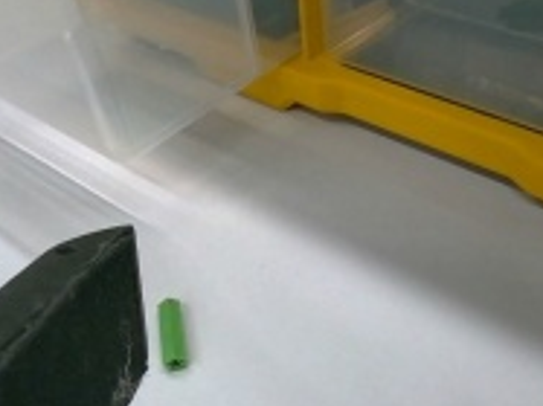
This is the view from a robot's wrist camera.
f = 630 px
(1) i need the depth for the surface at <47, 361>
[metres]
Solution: 0.072 m.
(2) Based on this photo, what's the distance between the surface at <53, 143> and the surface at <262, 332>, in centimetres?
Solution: 14.7 cm.
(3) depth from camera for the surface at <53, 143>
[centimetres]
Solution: 28.8 cm.
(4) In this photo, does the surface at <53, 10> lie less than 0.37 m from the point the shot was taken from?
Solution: Yes.
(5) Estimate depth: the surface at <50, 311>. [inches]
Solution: 2.9 in.
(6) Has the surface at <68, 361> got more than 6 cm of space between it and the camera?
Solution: Yes.
